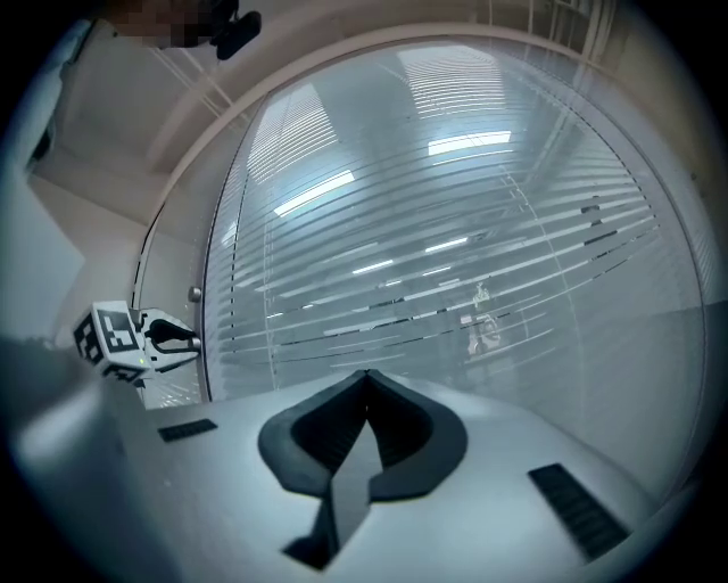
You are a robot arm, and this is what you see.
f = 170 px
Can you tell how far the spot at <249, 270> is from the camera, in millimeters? Approximately 236 mm.
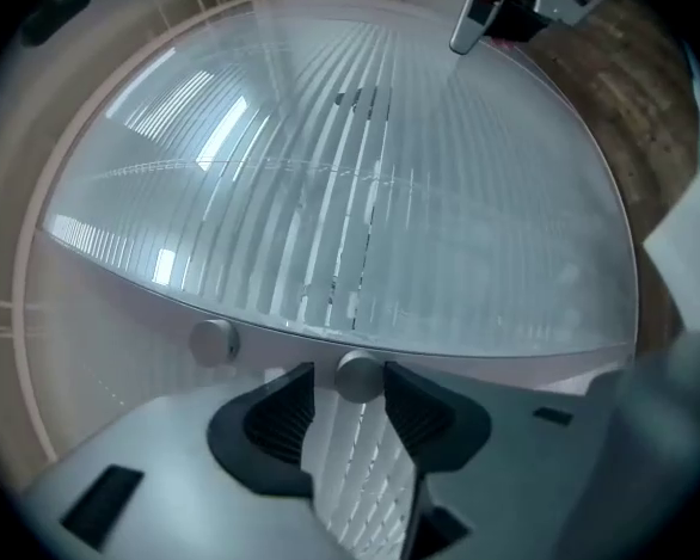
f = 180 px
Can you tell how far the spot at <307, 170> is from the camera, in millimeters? Approximately 141 mm.
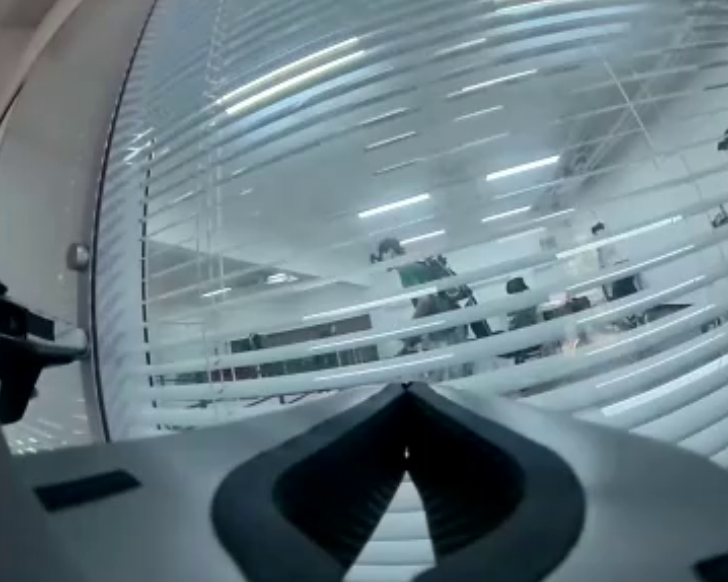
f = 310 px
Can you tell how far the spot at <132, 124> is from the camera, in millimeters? Approximately 301 mm.
